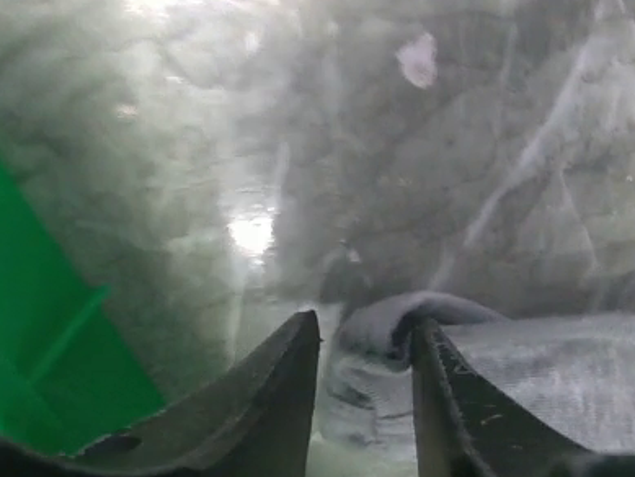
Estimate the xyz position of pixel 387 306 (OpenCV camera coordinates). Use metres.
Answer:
(0.018, 0.017, 0.157)

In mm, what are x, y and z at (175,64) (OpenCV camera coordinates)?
(-29, -36, 138)

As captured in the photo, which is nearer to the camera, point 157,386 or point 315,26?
point 315,26

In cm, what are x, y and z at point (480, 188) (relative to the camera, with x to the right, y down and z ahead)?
(3.8, -1.1, 14.4)

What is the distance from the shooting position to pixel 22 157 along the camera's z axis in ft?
0.49

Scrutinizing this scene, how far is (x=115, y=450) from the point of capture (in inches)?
2.90

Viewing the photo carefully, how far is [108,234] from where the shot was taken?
0.516 ft

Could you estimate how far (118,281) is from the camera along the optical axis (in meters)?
0.16

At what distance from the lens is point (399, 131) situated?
14.0cm

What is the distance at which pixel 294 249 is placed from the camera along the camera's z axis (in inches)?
6.09

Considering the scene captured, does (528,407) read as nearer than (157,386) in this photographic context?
Yes

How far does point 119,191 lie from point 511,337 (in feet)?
0.32

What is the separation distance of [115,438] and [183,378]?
0.10 metres

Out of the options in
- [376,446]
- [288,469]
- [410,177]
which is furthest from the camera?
[376,446]

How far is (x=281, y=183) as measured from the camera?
0.15 m

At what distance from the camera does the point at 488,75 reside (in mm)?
133

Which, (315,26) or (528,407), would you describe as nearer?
(315,26)

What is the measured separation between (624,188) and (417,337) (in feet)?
0.19

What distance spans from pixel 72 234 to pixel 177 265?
2.5cm

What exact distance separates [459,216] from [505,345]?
33mm

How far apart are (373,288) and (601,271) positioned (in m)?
0.06

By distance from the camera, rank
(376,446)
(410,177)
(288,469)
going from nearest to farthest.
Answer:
(288,469), (410,177), (376,446)

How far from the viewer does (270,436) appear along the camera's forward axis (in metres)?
0.10
